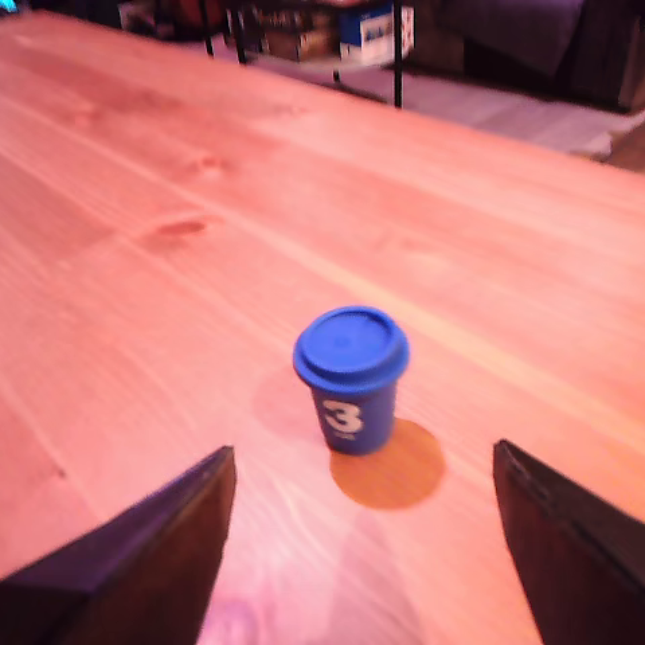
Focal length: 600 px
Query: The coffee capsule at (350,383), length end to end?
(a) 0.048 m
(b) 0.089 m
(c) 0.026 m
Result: a
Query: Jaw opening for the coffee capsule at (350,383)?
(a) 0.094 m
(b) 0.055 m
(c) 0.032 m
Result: c
